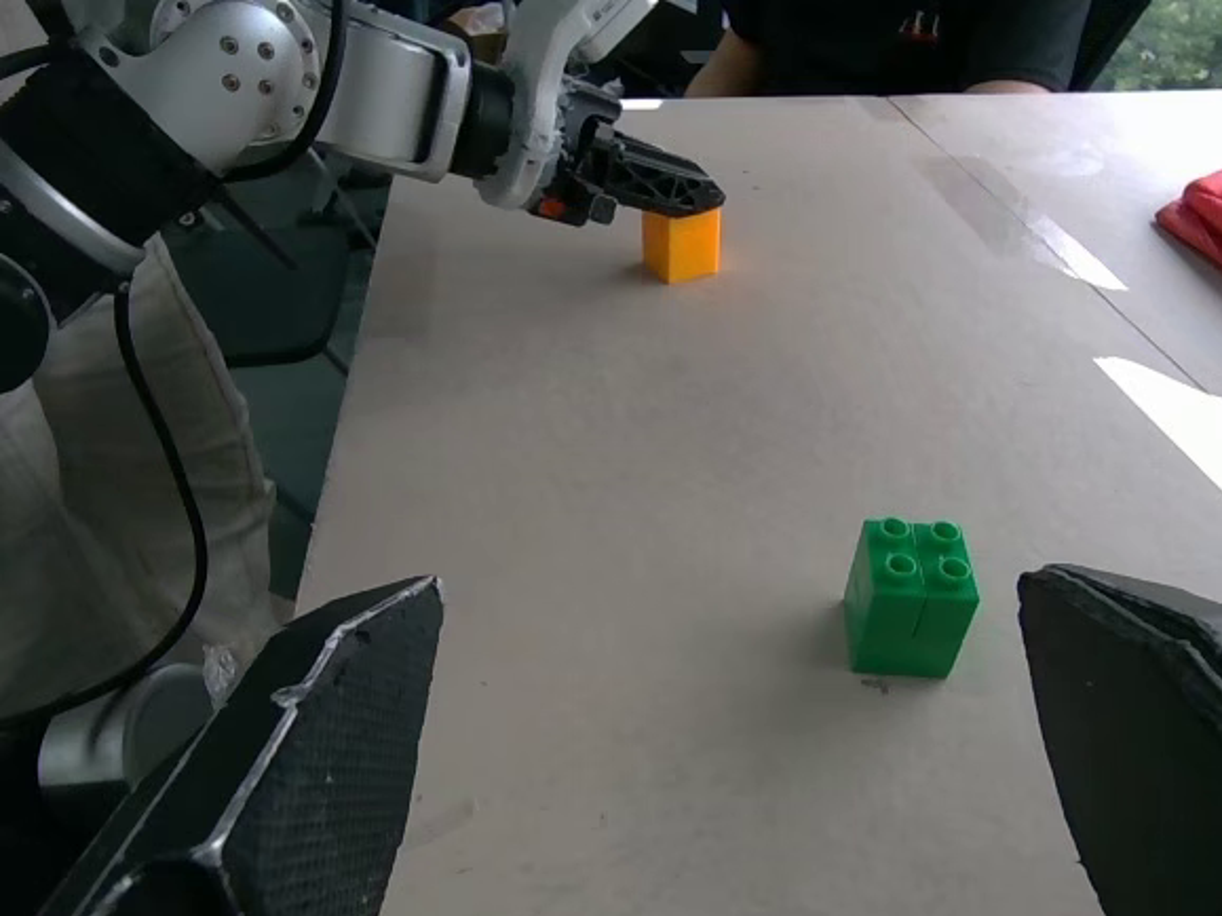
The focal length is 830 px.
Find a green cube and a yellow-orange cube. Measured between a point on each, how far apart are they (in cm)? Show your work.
Green cube: at (912, 596), depth ≈ 22.8 cm
Yellow-orange cube: at (682, 247), depth ≈ 42.2 cm
Difference across the image ≈ 16.7 cm
Depth difference = 42.2 - 22.8 = 19.4 cm
Distance = √(difference across the image² + depth difference²) = √(16.7² + 19.4²) = 25.6 cm
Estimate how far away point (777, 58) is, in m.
0.90
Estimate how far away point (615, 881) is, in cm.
20.5
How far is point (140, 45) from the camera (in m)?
0.28
